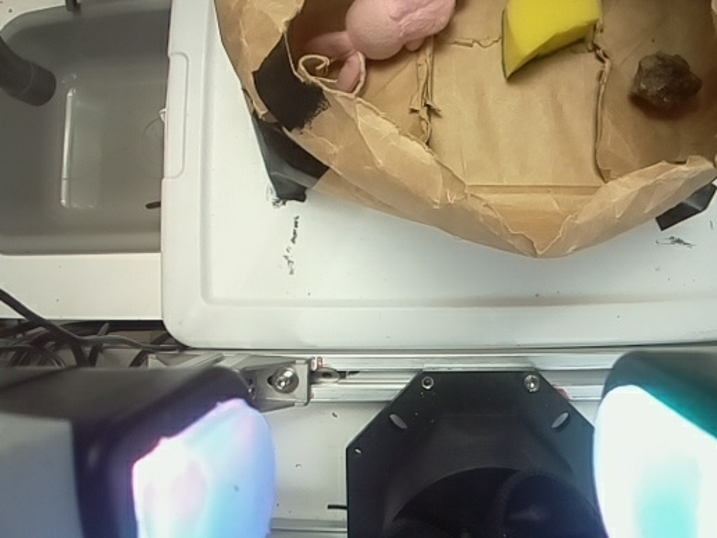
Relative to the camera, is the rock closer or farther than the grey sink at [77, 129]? Closer.
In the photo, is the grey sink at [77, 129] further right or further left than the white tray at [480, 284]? Left.
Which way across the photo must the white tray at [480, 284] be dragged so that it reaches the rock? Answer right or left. Right.
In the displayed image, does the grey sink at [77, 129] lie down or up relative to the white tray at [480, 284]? Up.
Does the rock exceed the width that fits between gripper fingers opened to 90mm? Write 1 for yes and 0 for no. 0
